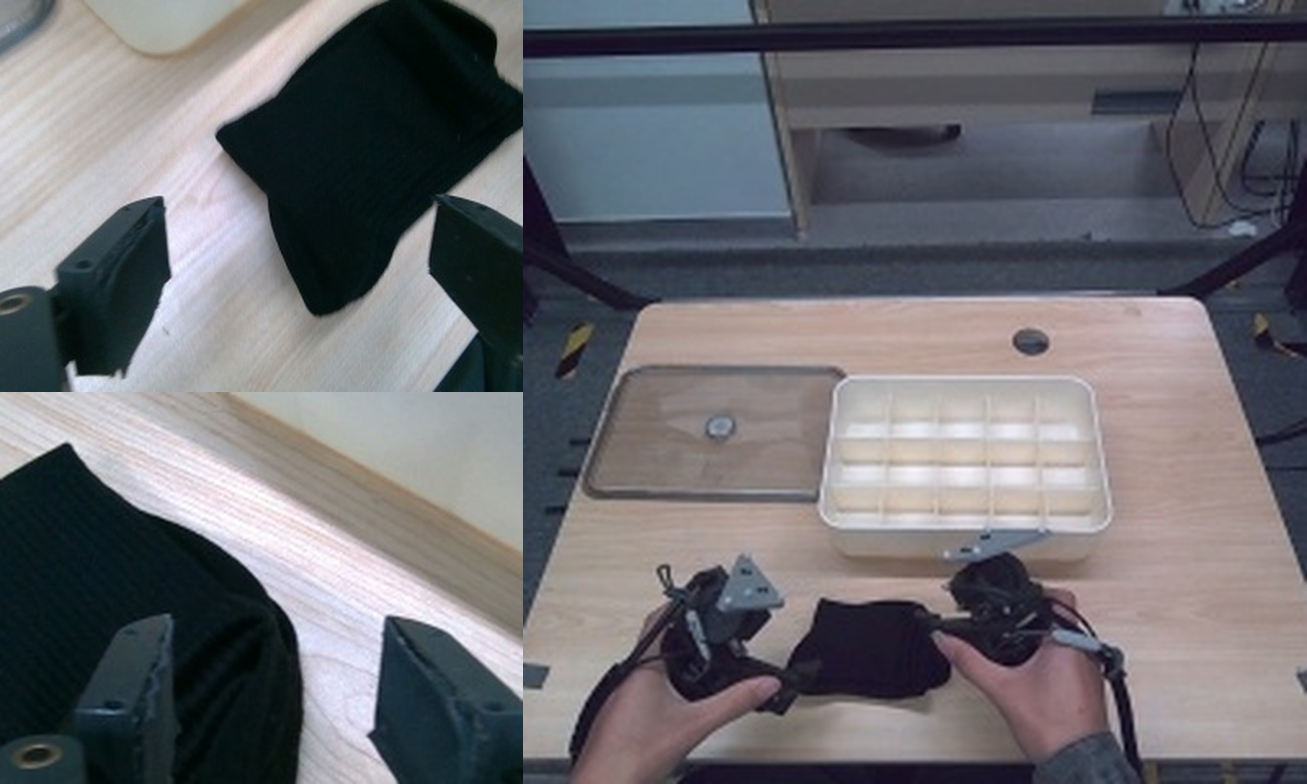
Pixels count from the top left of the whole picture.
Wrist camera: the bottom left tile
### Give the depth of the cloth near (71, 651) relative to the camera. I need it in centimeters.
15 cm

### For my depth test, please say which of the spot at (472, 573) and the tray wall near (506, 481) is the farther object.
The spot at (472, 573)

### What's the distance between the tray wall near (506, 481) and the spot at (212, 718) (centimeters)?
9 cm

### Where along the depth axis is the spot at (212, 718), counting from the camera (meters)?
0.13 m

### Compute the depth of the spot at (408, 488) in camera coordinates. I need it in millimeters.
180 mm

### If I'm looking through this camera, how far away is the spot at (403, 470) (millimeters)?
173 mm

